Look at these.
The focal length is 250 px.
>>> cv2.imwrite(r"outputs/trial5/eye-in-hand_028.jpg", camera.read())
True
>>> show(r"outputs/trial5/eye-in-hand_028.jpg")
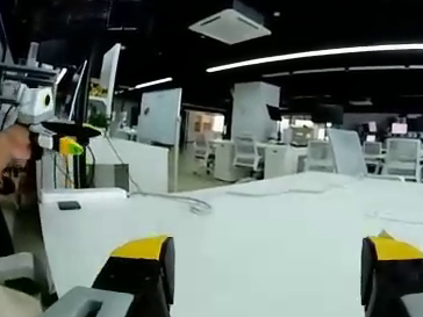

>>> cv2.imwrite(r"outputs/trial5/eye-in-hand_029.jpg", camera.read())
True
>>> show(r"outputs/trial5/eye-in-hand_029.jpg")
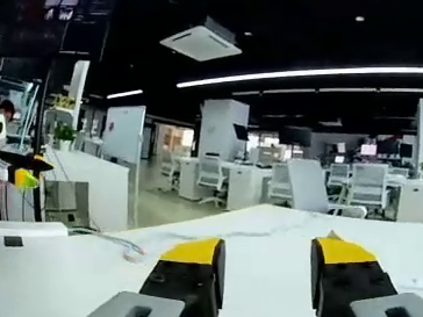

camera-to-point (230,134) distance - 5.0 m
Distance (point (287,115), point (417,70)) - 2.8 m
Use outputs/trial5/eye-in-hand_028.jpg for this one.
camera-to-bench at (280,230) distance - 0.4 m
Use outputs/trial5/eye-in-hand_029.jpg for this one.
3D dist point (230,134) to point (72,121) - 3.1 m
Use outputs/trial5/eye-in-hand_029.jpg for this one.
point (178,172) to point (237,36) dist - 2.8 m
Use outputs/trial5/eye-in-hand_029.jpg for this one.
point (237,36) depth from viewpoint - 3.3 m
